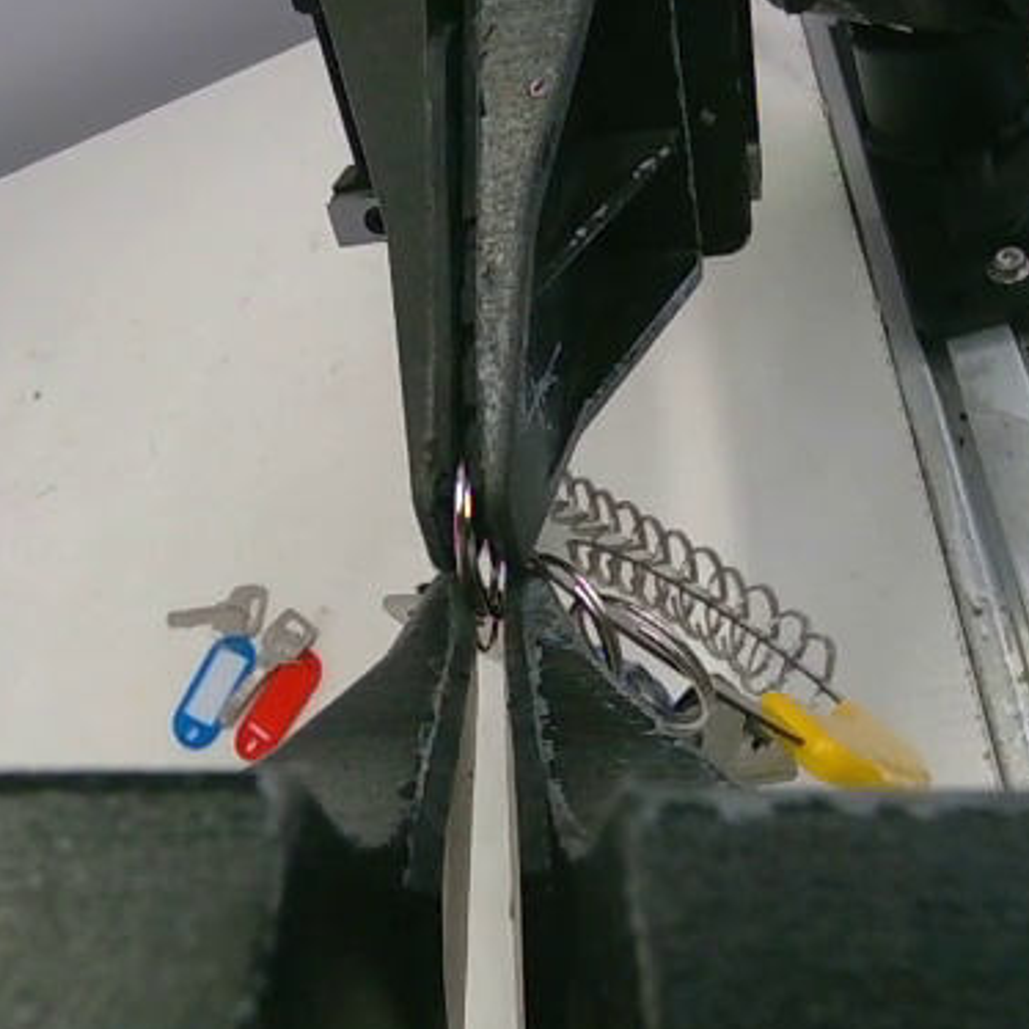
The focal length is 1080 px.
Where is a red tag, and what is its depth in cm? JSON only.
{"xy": [293, 683], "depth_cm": 42.7}
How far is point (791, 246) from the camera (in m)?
0.432
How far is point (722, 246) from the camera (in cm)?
18.6
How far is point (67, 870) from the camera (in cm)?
3.2
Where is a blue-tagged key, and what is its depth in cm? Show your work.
Position in the image: (232, 656)
Opposite edges: (185, 746), (241, 636)
Apparent size = sqrt((241 - 185)**2 + (746 - 636)**2) = 123 px
Physical size ~ 4.9 cm
Depth = focal length * physical size / apparent size = 1080 * 4.9 / 123 = 43.0 cm
